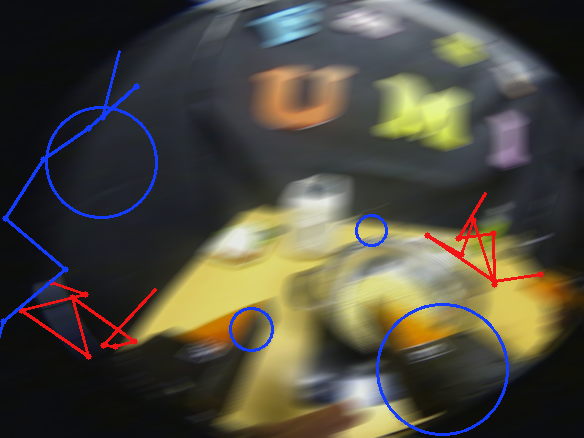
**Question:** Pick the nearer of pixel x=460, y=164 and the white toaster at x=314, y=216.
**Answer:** the white toaster at x=314, y=216

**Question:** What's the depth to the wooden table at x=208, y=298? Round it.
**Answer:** 0.37 meters

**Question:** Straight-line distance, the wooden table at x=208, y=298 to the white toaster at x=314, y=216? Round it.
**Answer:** 0.32 meters

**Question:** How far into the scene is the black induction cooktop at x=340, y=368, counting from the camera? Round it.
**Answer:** 0.20 meters

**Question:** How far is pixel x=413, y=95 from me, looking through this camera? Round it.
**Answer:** 0.47 meters

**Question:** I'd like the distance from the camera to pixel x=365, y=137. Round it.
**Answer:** 0.61 meters

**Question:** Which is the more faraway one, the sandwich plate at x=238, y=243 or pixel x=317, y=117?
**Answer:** pixel x=317, y=117

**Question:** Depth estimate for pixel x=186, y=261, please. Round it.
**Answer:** 0.75 meters

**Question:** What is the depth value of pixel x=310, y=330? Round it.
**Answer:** 0.29 meters

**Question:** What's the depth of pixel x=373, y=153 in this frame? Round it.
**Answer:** 0.63 meters

